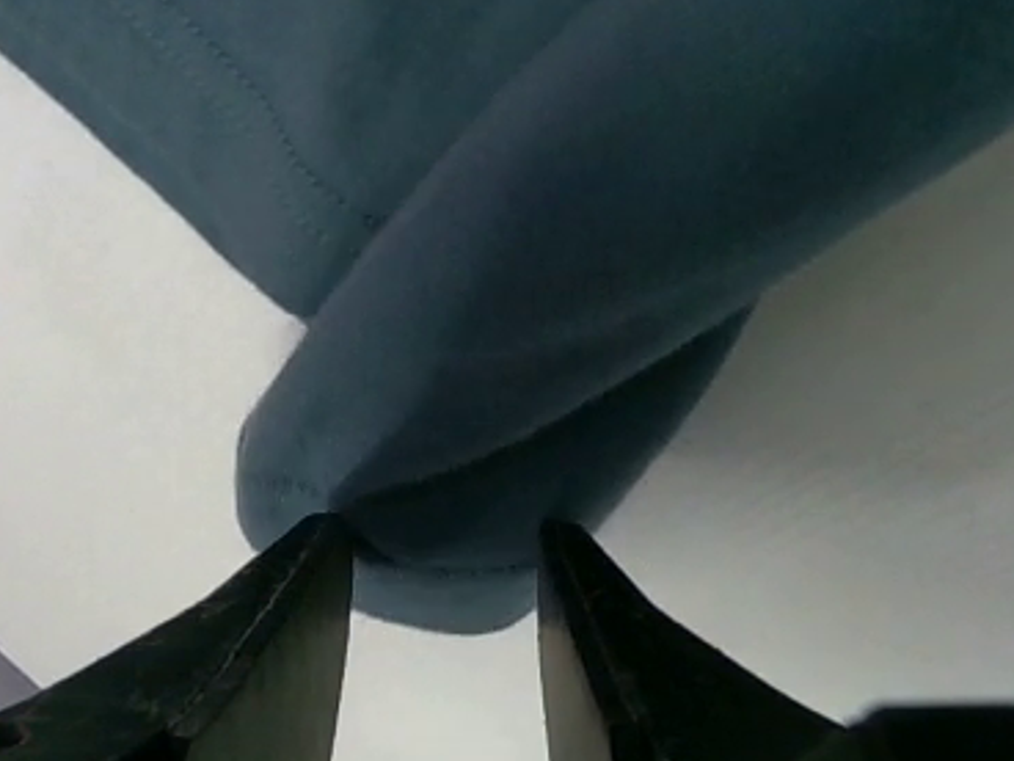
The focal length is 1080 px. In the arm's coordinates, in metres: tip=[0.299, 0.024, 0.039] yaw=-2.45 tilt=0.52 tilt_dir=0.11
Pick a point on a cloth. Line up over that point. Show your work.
Cloth: pixel (513, 51)
Spot straight below the gripper: (457, 524)
Offset right in the picture ≈ -0.001 m
Offset up in the picture ≈ 0.062 m
Picture right, in the arm's axes = (cos(yaw), sin(yaw)) = (cos(-2.45), sin(-2.45)) = (-0.770, -0.638)
Picture up, in the arm's axes = (-sin(yaw), cos(yaw)) = (0.638, -0.770)
Move = offset right × picture right + offset up × picture up = -0.001 × (-0.770, -0.638) + 0.062 × (0.638, -0.770) = (0.040, -0.047) m
Goal = tip + move = (0.299, 0.024) + (0.040, -0.047) = (0.339, -0.023) m
Distance to move = √(0.040² + (-0.047)²) = 0.062 m
Already lined up (within 0.02 m)? 0.062 ≥ 0.02, so no
